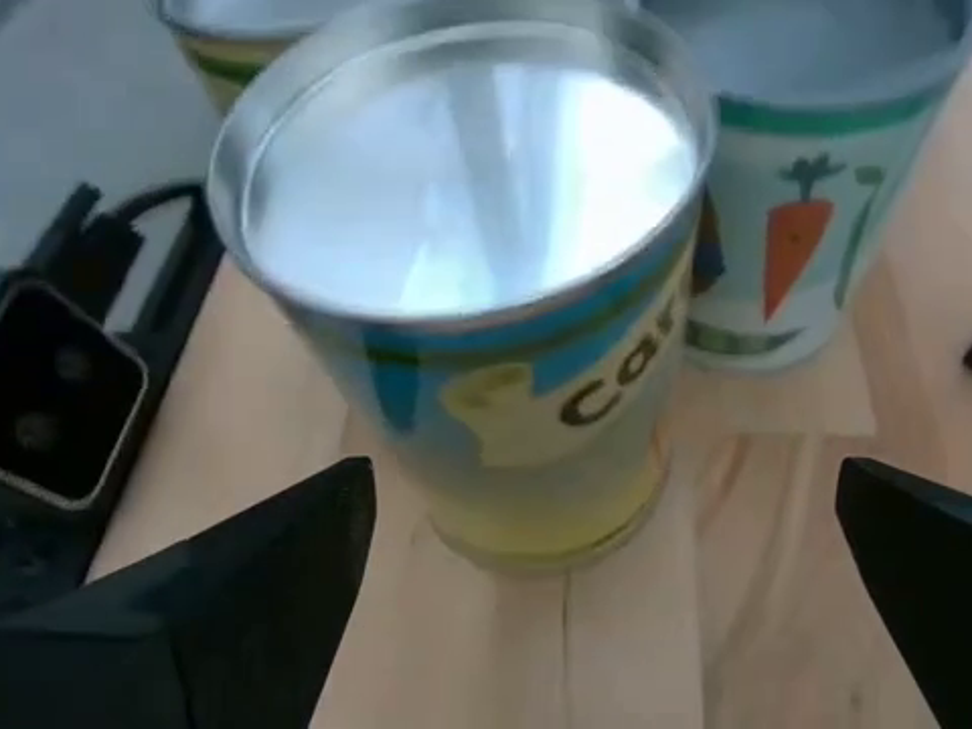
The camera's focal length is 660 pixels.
<question>Are my fingertips within 78 millimeters of the can lid at (468,173)?
1: Yes 2: No</question>
<answer>1</answer>
<question>to point at the upright can at (468,264) how must the gripper move in left right and up down
1: 21 millimeters left, 39 millimeters down 2: 21 millimeters left, 39 millimeters up 3: 21 millimeters right, 39 millimeters down 4: 21 millimeters right, 39 millimeters up</question>
<answer>2</answer>
